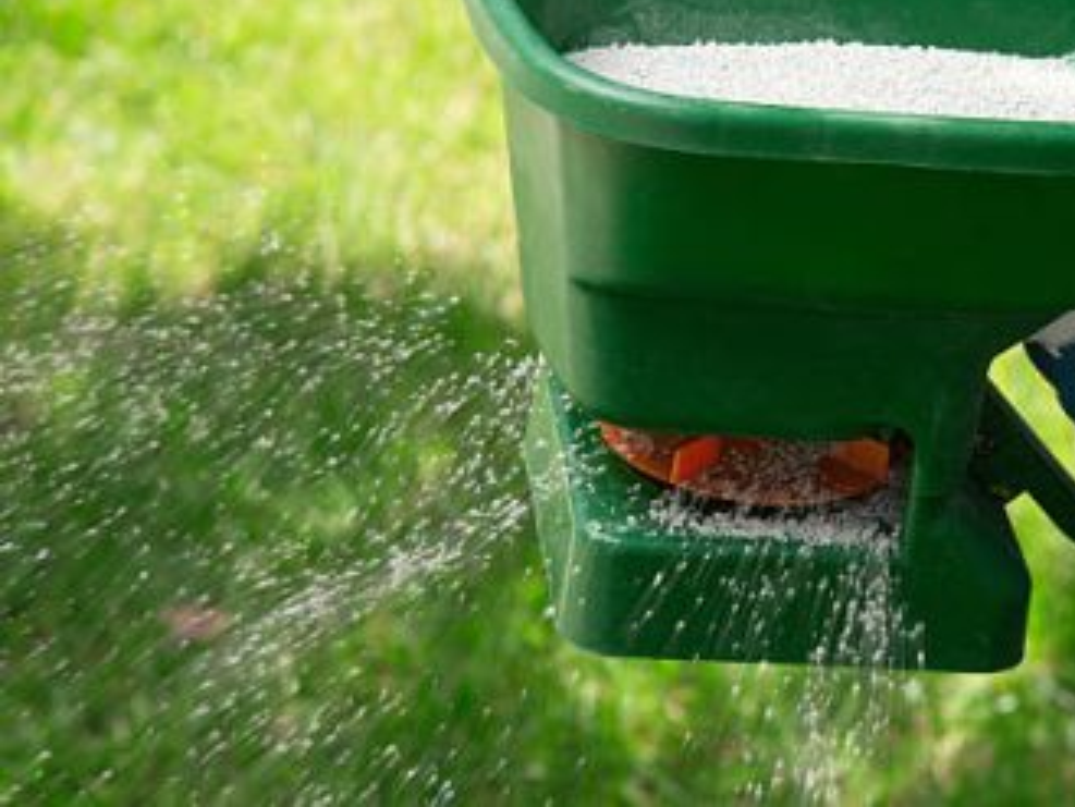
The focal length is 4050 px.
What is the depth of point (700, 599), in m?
1.389
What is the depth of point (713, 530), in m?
1.390
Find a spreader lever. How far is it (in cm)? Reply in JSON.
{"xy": [1063, 491], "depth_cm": 147.5}
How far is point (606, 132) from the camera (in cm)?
123.4
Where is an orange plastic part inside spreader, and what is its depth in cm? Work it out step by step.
Pixel: (756, 465)
Endpoints: (602, 439), (890, 475)
Span in the image = √((890 − 602)² + (475 − 439)²) = 290 px
Real span ≈ 10.1 cm
Distance = focal length × real span / span in the image = 4050 × 10.1 / 290 = 141.1 cm
